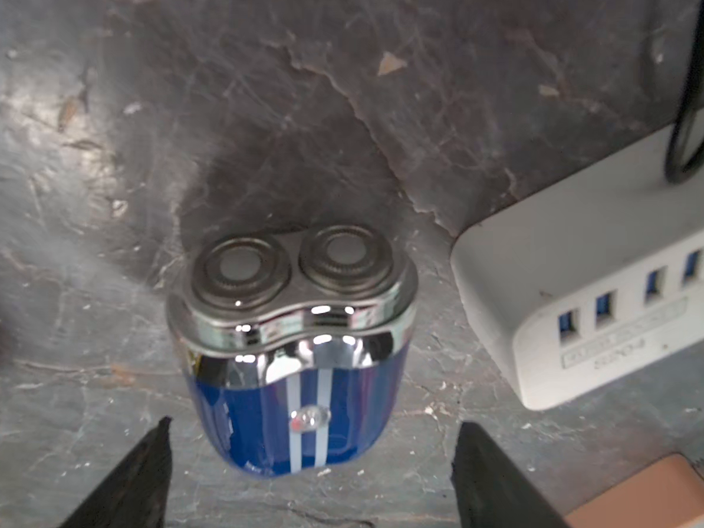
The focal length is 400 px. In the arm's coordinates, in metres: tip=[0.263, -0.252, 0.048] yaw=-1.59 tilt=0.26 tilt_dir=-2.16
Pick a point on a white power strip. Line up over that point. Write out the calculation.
White power strip: at (601, 273)
Where the gripper would land: (307, 441)
Offset right in the picture ≈ 0.069 m
Offset up in the picture ≈ 0.036 m
Picture right, in the arm's axes = (cos(yaw), sin(yaw)) = (cos(-1.59), sin(-1.59)) = (-0.019, -1.000)
Picture up, in the arm's axes = (-sin(yaw), cos(yaw)) = (1.000, -0.019)
Move = offset right × picture right + offset up × picture up = 0.069 × (-0.019, -1.000) + 0.036 × (1.000, -0.019) = (0.035, -0.070) m
Target = tip + move = (0.263, -0.252) + (0.035, -0.070) = (0.298, -0.322) m
Length of the move = √(0.035² + (-0.070)²) = 0.078 m
Already lined up (within 0.02 m)? 0.078 ≥ 0.02, so no
